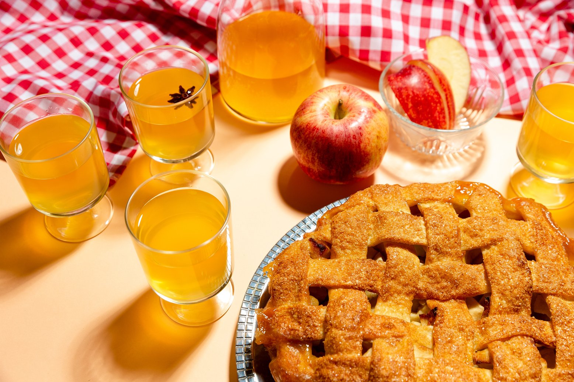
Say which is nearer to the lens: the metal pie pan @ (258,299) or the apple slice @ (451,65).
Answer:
metal pie pan
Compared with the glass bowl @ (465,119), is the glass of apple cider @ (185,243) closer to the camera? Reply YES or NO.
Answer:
YES
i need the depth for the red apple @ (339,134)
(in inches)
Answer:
25.7
